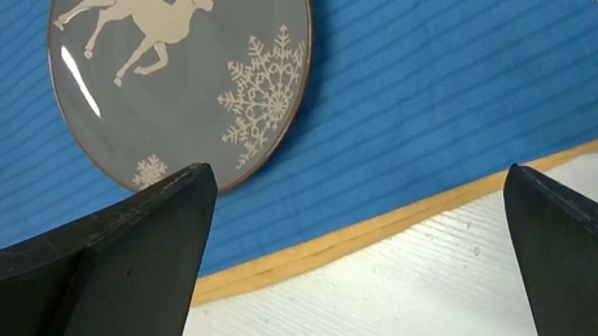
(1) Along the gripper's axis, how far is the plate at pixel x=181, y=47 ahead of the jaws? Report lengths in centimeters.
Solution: About 17.6 cm.
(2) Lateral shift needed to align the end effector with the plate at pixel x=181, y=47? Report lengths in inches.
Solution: Left 4.8 in.
